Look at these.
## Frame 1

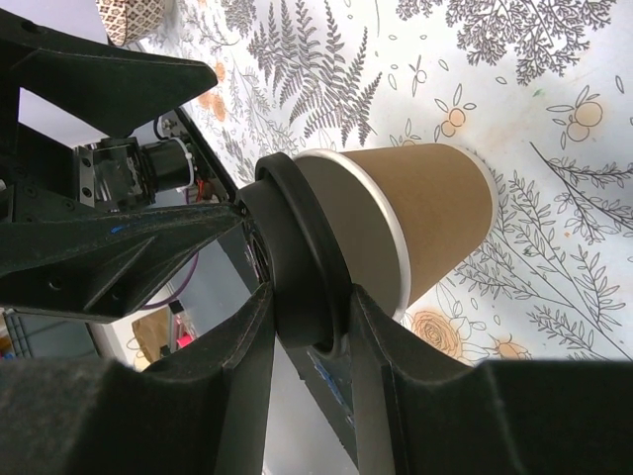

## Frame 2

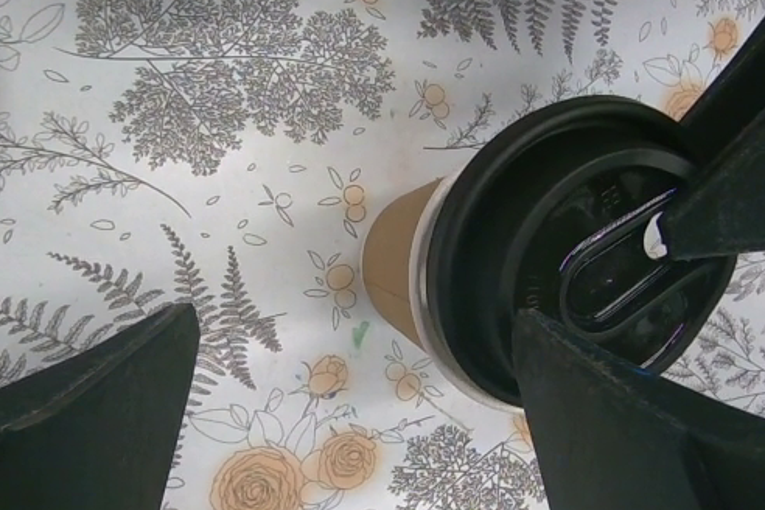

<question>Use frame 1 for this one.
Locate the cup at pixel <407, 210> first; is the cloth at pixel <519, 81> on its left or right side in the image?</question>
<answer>Right</answer>
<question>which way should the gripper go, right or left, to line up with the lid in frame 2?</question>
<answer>Right</answer>
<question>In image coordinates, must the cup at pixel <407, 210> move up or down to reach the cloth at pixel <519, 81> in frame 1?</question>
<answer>Up</answer>
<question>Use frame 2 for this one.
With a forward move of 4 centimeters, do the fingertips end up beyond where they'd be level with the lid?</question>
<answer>Yes</answer>
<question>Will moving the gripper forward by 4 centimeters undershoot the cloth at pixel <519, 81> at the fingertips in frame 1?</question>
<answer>Yes</answer>
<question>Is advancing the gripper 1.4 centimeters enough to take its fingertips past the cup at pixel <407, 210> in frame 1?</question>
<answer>No</answer>
